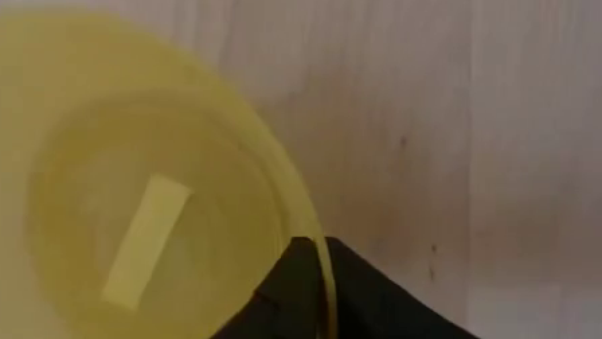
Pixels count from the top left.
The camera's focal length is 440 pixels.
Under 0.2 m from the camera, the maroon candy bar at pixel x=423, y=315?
no maroon candy bar in this image
What is the distance between the camera and the spot at pixel x=577, y=121?
about 0.116 m
At which pixel can you see a small yellow bowl, and how far away, in m?
x=81, y=206, 0.123 m
Give me the range from the camera to the spot at pixel x=93, y=149.
about 0.119 m
